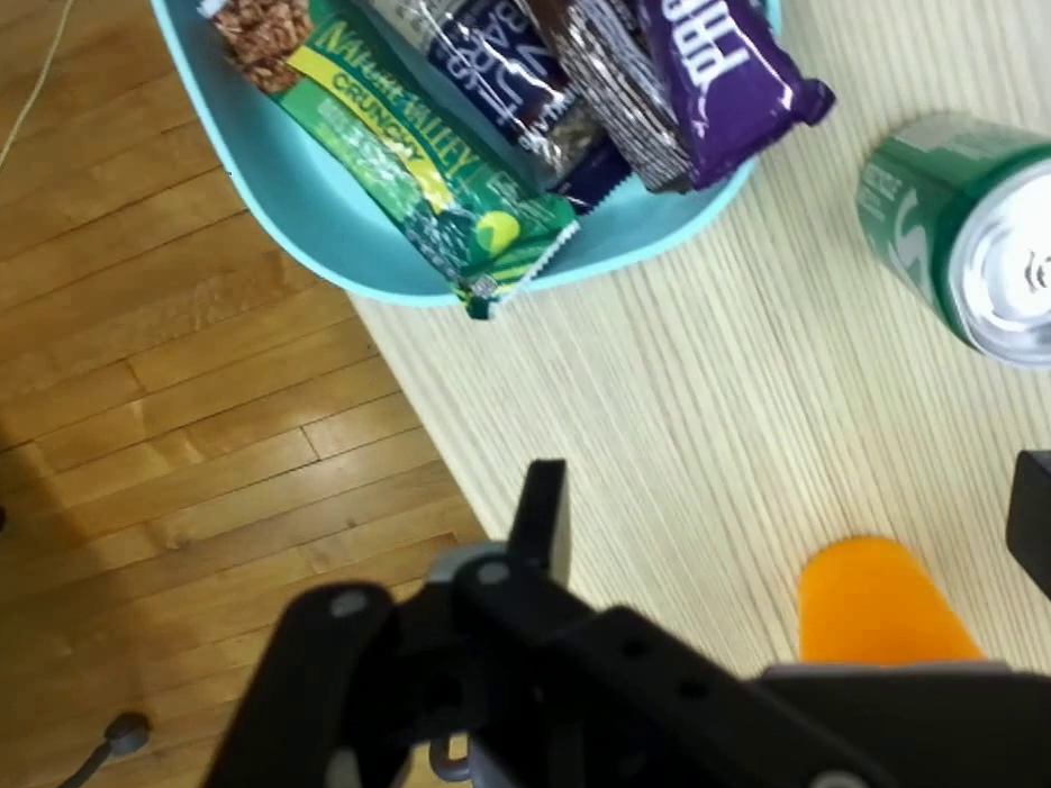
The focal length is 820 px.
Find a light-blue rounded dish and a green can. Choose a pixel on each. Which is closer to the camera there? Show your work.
Light-blue rounded dish: at (316, 211), depth ≈ 29.5 cm
Green can: at (1015, 223), depth ≈ 20.3 cm
Depths: 20.3 < 29.5
Closer: green can
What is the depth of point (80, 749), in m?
1.574
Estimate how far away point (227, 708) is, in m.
1.506
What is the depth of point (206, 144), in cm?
109.7
